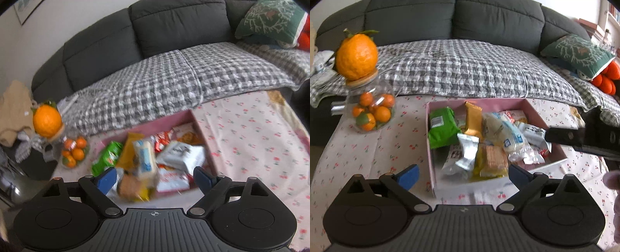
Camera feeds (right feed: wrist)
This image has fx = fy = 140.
What's the distance to the yellowish packet at <473, 120> from the camera position, in cm? Answer in JSON.
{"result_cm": 28.1}
Which object lies further away from the lens, the checked blanket at <465, 66> or the green pack at <442, 128>? Answer in JSON.
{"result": "checked blanket"}
width check, the green pack at <442, 128> vs 9 cm: is it wider
Answer in JSON.
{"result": false}
Next: the pink box at <533, 112> or the white-blue pack at <505, 134>, which is closer to the camera? Answer in JSON.
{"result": "white-blue pack"}
